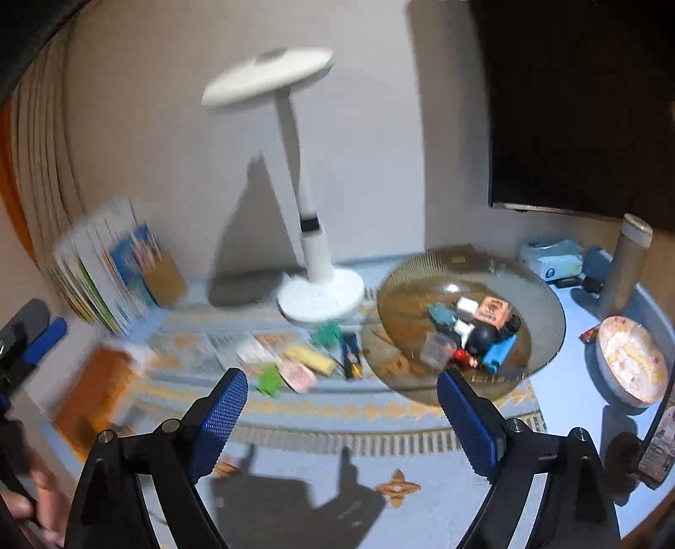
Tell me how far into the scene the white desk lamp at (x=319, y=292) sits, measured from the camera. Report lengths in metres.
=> Close to 0.472 metres.
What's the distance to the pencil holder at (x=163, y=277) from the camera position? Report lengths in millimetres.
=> I'd say 516 millimetres.
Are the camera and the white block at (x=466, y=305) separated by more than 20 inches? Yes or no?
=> no
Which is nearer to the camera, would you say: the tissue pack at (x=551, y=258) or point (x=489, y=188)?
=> Point (x=489, y=188) sits closer.
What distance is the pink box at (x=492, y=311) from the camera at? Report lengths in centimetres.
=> 34.8 centimetres.
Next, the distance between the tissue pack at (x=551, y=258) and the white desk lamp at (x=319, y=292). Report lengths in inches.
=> Best guess: 18.4 inches.
